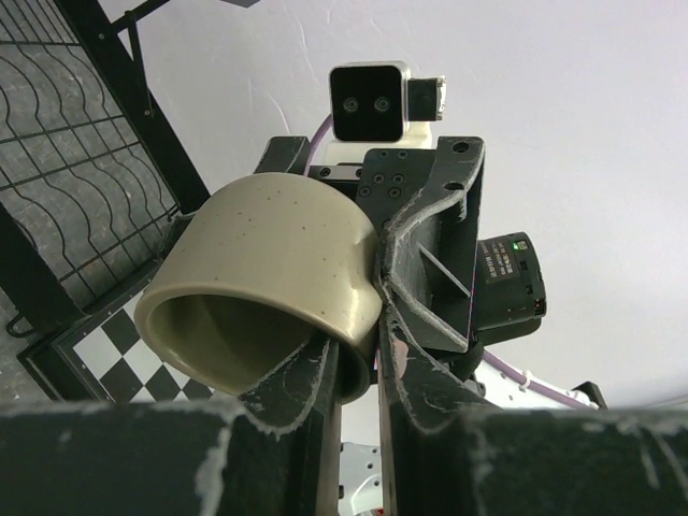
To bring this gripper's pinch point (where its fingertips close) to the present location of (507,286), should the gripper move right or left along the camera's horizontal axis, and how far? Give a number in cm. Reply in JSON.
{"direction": "right", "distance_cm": 9.0}

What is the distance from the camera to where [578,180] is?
65.8cm

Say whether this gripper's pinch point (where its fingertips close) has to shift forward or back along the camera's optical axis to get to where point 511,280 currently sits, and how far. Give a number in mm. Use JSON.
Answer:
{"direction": "forward", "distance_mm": 117}

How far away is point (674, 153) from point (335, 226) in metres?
0.689

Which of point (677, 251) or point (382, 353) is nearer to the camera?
point (382, 353)

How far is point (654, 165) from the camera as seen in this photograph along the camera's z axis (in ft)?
2.073

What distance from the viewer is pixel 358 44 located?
660mm

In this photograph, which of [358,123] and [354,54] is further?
[354,54]

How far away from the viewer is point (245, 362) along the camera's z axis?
15.6 centimetres

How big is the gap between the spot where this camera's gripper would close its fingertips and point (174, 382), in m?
0.401

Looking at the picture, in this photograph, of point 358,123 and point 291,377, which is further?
point 358,123

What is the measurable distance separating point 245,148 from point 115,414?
73.5cm

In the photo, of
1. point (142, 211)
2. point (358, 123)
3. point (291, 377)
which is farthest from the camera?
point (142, 211)

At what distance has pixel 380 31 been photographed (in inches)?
25.59

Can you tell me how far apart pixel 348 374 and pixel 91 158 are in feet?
1.633

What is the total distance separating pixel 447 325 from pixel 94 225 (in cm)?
43.6

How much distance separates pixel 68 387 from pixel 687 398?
852 millimetres

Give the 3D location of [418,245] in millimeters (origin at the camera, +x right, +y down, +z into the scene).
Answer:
(27, -4, 166)

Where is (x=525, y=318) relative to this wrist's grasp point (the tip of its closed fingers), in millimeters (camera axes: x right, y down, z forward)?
(105, 18, 128)

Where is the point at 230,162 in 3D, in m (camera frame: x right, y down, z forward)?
(-0.179, -0.151, 0.745)

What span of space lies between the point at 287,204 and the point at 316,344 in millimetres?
44

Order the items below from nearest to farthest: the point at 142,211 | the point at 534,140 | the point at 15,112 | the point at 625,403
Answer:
the point at 15,112, the point at 142,211, the point at 534,140, the point at 625,403

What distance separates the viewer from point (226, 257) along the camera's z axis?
0.117 meters

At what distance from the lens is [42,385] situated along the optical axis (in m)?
0.398

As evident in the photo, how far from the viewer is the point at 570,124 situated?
0.638 meters

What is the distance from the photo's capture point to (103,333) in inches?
16.96

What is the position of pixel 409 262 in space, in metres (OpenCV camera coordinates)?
(0.021, 0.002, 0.151)
